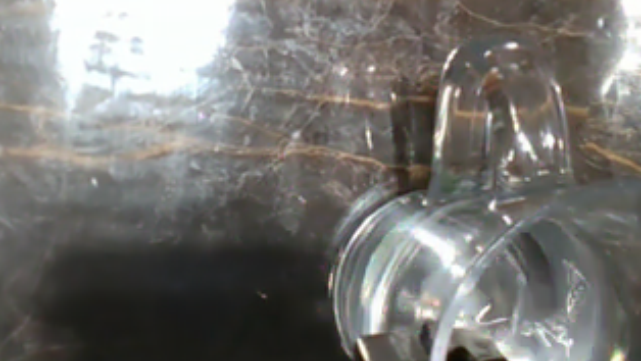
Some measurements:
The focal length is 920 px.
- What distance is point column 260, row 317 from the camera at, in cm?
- Roughly 31.3 centimetres
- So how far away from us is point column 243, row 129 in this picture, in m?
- Roughly 0.307 metres
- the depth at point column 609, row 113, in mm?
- Roughly 334 millimetres
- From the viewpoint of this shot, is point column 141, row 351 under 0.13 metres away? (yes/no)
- No
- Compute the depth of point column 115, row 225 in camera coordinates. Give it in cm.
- Roughly 30.0 centimetres
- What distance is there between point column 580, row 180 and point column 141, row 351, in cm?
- Roughly 16.4 centimetres
